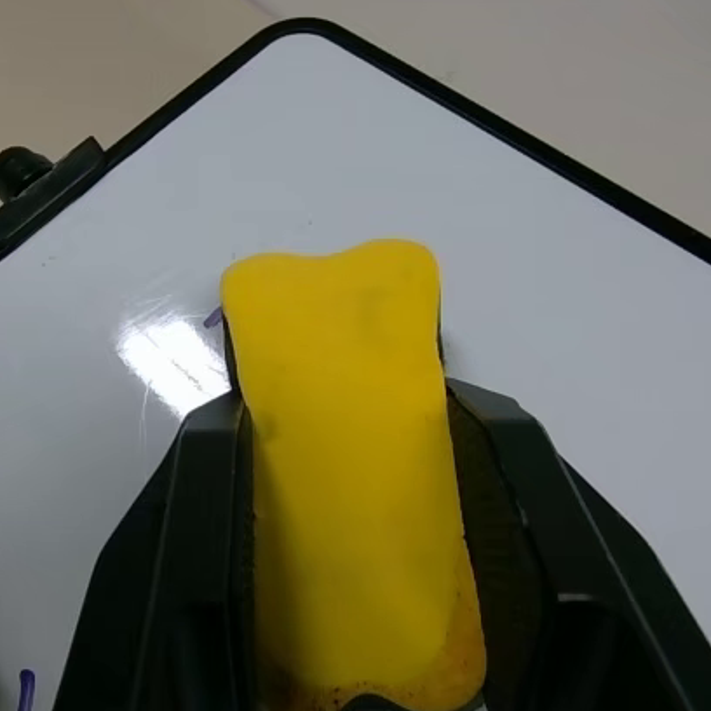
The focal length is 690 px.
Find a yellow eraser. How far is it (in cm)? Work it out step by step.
Pixel: (351, 471)
Opposite edges: (333, 253), (374, 694)
Apparent size = sqrt((374 - 333)^2 + (694 - 253)^2) = 443 px
Physical size ≈ 6.2 cm
Depth = focal length * physical size / apparent size = 690 * 6.2 / 443 = 9.7 cm
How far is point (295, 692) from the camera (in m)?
0.085
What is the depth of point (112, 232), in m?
0.139
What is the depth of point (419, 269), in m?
0.105
